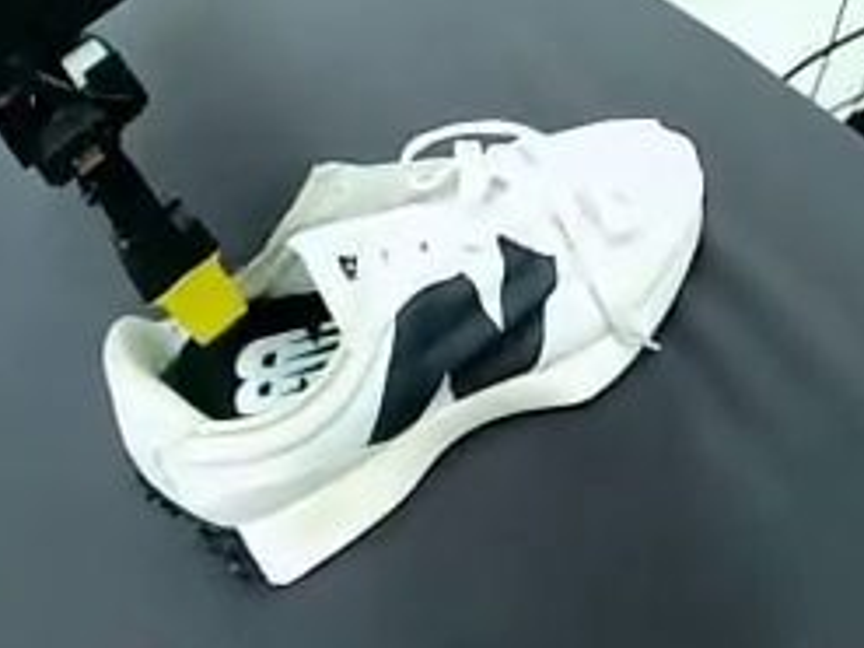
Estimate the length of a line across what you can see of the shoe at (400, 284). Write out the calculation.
Physical size ≈ 12.3 cm
Endpoints: (328, 166), (485, 423)
Size in pixels = sqrt((485 - 328)^2 + (423 - 166)^2) = 301 px
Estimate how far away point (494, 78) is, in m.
0.478
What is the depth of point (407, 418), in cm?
28.1
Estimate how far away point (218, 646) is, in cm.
28.4
